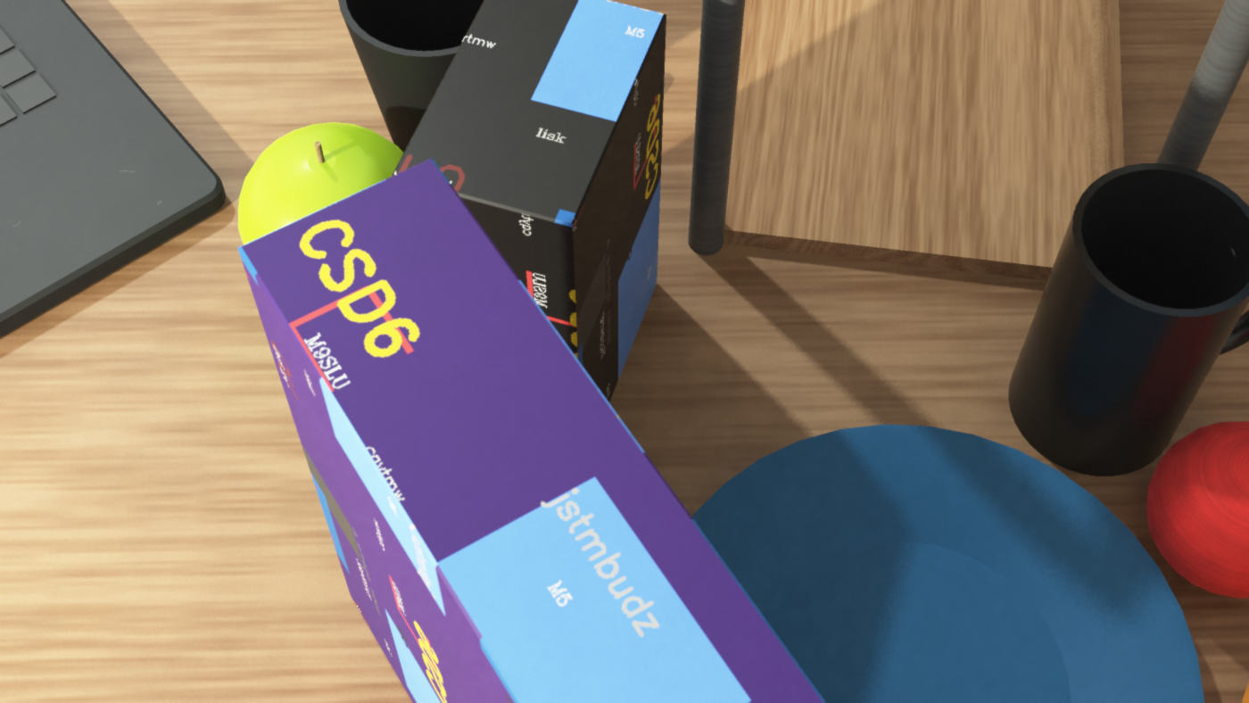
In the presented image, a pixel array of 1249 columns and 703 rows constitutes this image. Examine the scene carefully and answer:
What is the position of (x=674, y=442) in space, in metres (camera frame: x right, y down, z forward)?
(0.019, 0.036, 0.636)

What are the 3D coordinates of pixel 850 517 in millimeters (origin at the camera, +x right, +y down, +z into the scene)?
(84, 62, 609)

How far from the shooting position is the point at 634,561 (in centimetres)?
37.3

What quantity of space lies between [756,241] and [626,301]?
8.8 centimetres

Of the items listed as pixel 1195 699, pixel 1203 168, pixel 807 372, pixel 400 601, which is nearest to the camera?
pixel 400 601

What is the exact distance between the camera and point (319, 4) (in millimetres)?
764

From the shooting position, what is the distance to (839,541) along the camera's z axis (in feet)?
1.992

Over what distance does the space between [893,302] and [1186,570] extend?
6.36 inches

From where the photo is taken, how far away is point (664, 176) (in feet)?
2.325

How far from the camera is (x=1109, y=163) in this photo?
70.1 centimetres

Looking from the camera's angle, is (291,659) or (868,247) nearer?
(291,659)

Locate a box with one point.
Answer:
(561, 159)

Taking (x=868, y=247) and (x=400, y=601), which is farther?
(x=868, y=247)

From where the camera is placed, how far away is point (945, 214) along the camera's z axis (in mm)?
686

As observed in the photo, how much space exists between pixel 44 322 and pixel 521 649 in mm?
380

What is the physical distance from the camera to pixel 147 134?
2.313 ft

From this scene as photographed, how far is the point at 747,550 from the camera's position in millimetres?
598

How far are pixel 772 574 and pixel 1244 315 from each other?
208 mm
